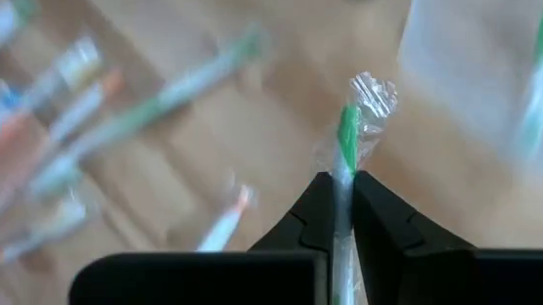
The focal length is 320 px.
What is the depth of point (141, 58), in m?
0.227
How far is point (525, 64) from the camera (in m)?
0.210
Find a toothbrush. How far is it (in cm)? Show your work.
Location: (197, 81)
Endpoints: (30, 187), (261, 36)
Span in the image = sqrt((261 - 30)**2 + (187 - 36)**2) = 276 px
Actual span ~ 19.6 cm
Depth = focal length * actual span / span in the image = 320 * 19.6 / 276 = 22.7 cm
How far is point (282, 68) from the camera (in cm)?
22.0
